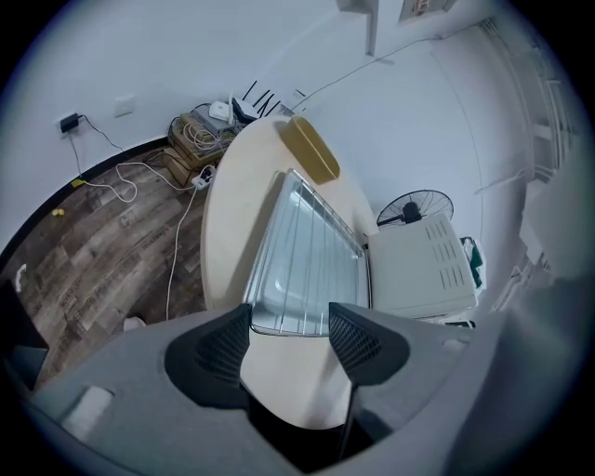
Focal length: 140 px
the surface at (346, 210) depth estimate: 40.7 cm
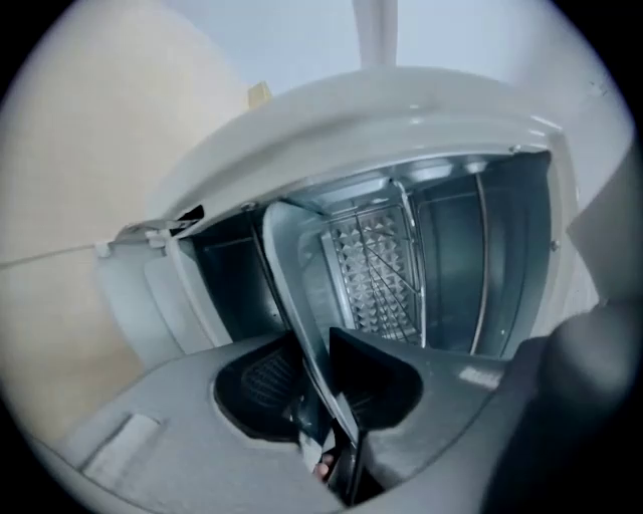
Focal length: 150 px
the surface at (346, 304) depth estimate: 28.8 cm
